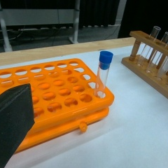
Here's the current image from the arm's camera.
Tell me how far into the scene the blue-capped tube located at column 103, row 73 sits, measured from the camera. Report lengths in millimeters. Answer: roughly 195 millimeters
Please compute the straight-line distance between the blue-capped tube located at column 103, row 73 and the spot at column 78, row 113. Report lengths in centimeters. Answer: roughly 6.1 centimeters
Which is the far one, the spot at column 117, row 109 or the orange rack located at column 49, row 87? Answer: the spot at column 117, row 109
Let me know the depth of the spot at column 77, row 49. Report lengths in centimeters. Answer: roughly 47.7 centimeters
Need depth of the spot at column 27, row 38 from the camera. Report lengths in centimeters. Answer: roughly 185.3 centimeters
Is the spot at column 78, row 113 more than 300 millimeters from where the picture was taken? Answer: no
